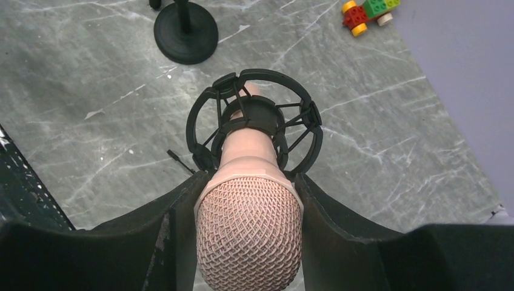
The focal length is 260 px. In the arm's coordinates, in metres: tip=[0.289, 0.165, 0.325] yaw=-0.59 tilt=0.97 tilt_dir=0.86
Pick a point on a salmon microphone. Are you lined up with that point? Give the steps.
Salmon microphone: at (248, 200)
Where the gripper would land if it went straight down: (251, 177)
Offset right in the picture ≈ -0.008 m
Offset up in the picture ≈ -0.008 m
Picture right, in the arm's axes = (cos(yaw), sin(yaw)) = (cos(-0.59), sin(-0.59)) = (0.831, -0.556)
Picture up, in the arm's axes = (-sin(yaw), cos(yaw)) = (0.556, 0.831)
Move = offset right × picture right + offset up × picture up = -0.008 × (0.831, -0.556) + (-0.008) × (0.556, 0.831) = (-0.011, -0.002) m
Target = tip + move = (0.289, 0.165) + (-0.011, -0.002) = (0.278, 0.163) m
Length of the move = √((-0.011)² + (-0.002)²) = 0.011 m
Lined up (within 0.02 m)? 0.011 < 0.02, so yes
